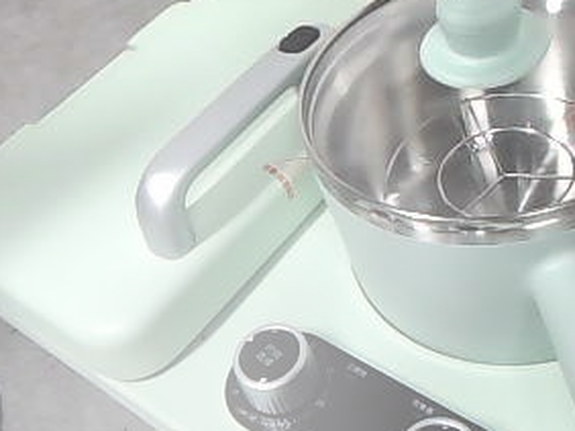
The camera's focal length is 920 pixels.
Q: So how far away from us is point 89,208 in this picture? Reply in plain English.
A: 458 mm, roughly.
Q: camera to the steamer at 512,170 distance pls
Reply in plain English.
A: Depth: 369 mm.
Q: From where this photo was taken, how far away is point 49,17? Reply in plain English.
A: It's 772 mm away.
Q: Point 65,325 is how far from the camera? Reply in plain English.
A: About 417 mm from the camera.
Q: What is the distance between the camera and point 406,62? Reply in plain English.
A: The camera is 387 mm from point 406,62.
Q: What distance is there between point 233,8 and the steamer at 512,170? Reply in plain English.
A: ~239 mm
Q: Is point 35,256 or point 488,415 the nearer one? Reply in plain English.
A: It's point 488,415.
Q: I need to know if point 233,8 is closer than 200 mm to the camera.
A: No.
